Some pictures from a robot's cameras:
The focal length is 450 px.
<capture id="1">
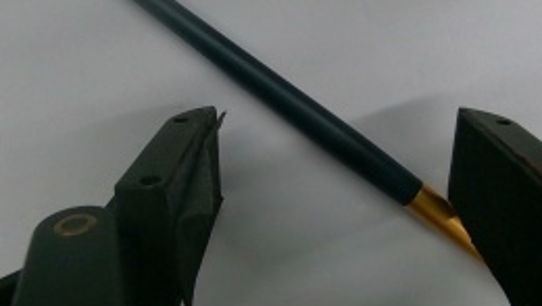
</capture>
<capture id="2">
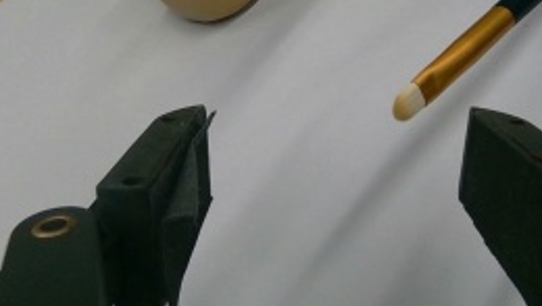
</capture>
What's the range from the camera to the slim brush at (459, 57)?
10.5 cm
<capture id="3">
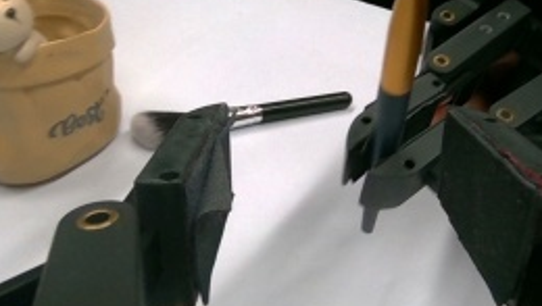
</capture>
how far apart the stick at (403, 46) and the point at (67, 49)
16.7 cm
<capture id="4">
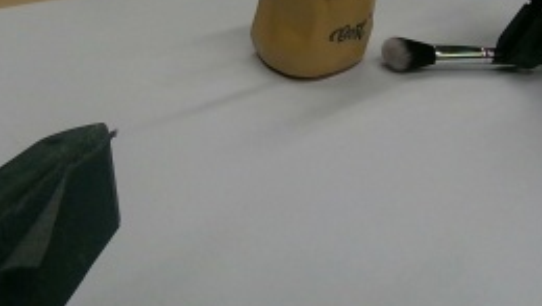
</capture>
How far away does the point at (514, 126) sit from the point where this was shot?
27.5 cm
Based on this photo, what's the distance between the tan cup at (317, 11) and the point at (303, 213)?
12.9 cm
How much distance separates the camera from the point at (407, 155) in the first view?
11.1 cm
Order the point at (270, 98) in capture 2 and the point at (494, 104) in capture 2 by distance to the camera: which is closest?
The point at (494, 104) in capture 2
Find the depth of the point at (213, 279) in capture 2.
16.5 cm
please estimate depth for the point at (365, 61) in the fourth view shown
32.7 cm
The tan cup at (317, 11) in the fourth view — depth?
26.7 cm
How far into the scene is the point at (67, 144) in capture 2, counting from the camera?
23.0 cm
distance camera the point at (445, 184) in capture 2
15.3 cm
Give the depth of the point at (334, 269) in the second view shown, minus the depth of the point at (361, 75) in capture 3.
-22.2 cm
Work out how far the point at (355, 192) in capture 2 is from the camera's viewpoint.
16.3 cm
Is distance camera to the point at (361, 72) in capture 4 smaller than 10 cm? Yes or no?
No
